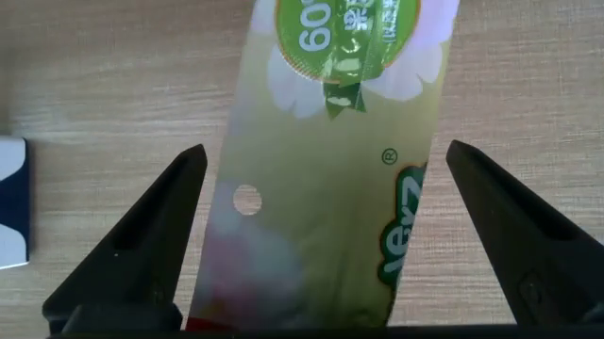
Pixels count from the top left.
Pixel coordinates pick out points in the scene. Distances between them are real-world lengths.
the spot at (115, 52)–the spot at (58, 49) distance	0.056 m
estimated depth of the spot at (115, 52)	0.268 m
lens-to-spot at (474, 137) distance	0.230 m
